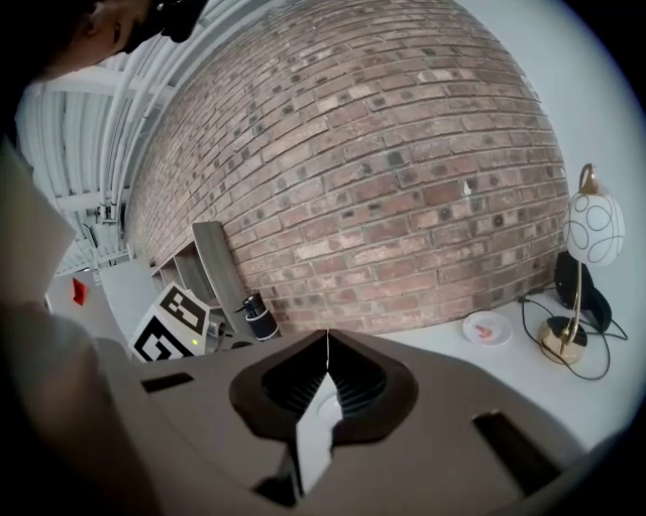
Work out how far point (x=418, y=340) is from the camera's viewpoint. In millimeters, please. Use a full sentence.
The range from the camera to point (x=418, y=340) is 393 millimeters.
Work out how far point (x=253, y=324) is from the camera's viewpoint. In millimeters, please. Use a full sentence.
The range from the camera to point (x=253, y=324) is 477 millimeters.
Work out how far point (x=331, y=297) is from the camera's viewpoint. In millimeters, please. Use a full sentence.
The range from the camera to point (x=331, y=297) is 500 millimeters.
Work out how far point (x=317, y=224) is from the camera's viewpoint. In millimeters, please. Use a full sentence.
The range from the camera to point (x=317, y=224) is 447 millimeters.
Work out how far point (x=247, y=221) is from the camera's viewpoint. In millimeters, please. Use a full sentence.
The range from the camera to point (x=247, y=221) is 520 millimeters.
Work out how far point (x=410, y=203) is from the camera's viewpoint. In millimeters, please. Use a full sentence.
The range from the camera to point (x=410, y=203) is 358 millimeters.
